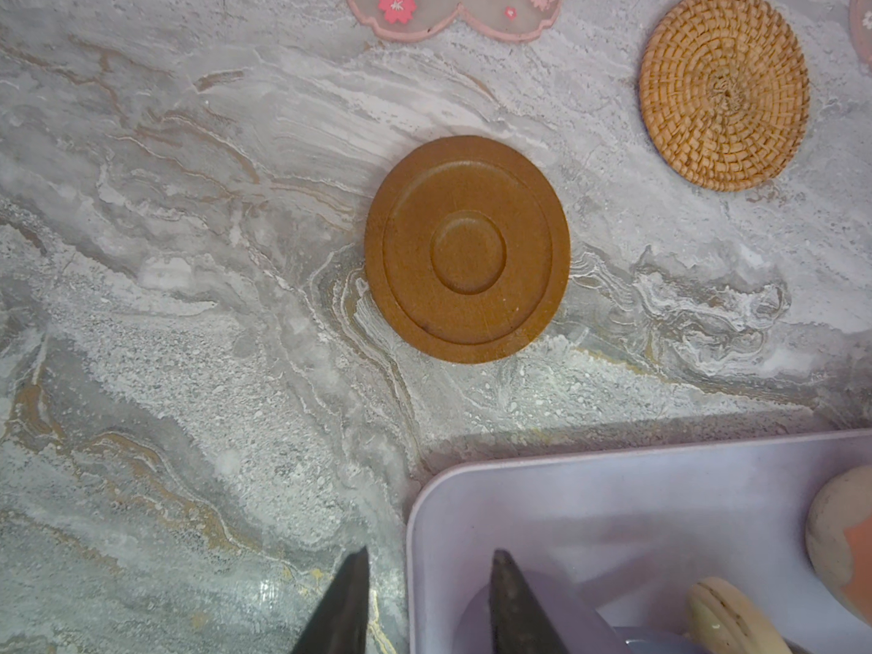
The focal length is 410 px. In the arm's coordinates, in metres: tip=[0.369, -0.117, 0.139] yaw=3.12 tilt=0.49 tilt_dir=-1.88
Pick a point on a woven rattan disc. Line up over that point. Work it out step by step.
Woven rattan disc: at (722, 76)
Where the gripper would land: (394, 439)
Gap right in the picture: about 0.189 m
Gap up in the picture: about 0.191 m
Picture right, in the arm's axes = (cos(yaw), sin(yaw)) = (cos(3.12), sin(3.12)) = (-1.000, 0.022)
Picture up, in the arm's axes = (-sin(yaw), cos(yaw)) = (-0.022, -1.000)
Move = gap right * picture right + gap up * picture up = 0.189 * (-1.000, 0.022) + 0.191 * (-0.022, -1.000) = (-0.193, -0.187) m
Goal = tip + move = (0.369, -0.117) + (-0.193, -0.187) = (0.176, -0.304) m
Length of the move = sqrt((-0.193)^2 + (-0.187)^2) = 0.269 m
Lined up to begin with (within 0.02 m)? 0.269 >= 0.02, so no
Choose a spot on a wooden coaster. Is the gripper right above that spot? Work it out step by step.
Wooden coaster: at (464, 227)
Where the gripper would land: (394, 439)
Gap right in the picture: about 0.037 m
Gap up in the picture: about 0.105 m
Picture right, in the arm's axes = (cos(yaw), sin(yaw)) = (cos(3.12), sin(3.12)) = (-1.000, 0.022)
Picture up, in the arm's axes = (-sin(yaw), cos(yaw)) = (-0.022, -1.000)
Move = gap right * picture right + gap up * picture up = 0.037 * (-1.000, 0.022) + 0.105 * (-0.022, -1.000) = (-0.039, -0.104) m
Goal = tip + move = (0.369, -0.117) + (-0.039, -0.104) = (0.330, -0.221) m
Length of the move = sqrt((-0.039)^2 + (-0.104)^2) = 0.111 m
Lined up (within 0.02 m)? 0.111 >= 0.02, so no
